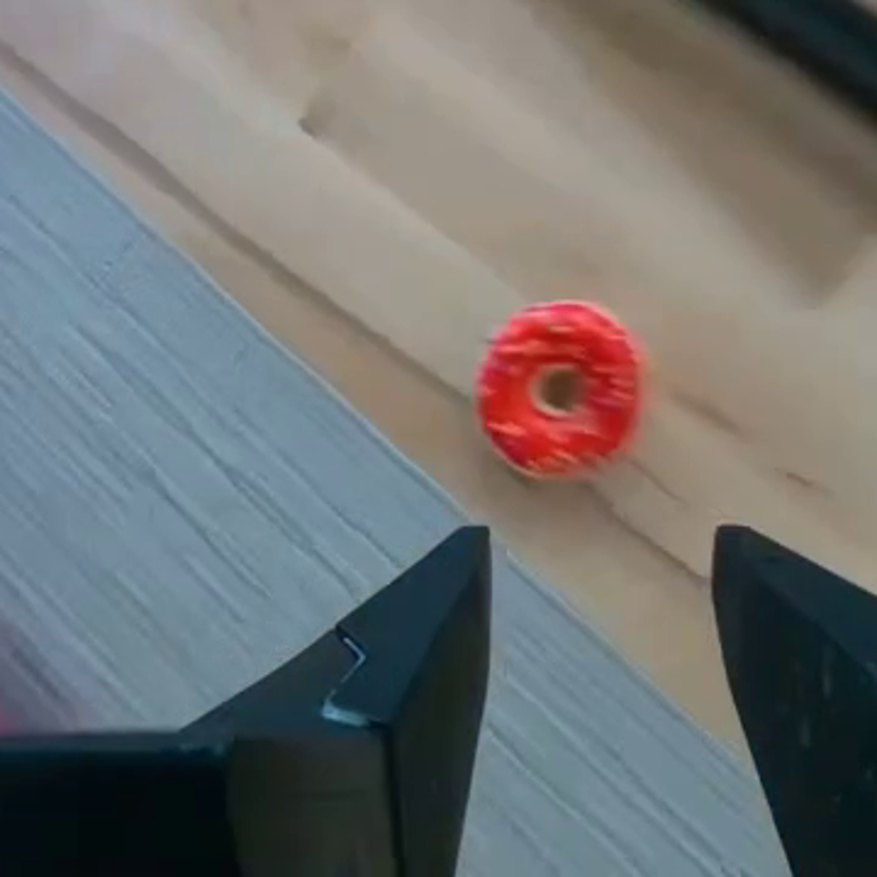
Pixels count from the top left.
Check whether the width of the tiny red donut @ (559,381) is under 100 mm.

Yes

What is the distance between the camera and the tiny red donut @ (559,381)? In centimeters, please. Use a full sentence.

The distance from the camera to the tiny red donut @ (559,381) is 21.2 cm.

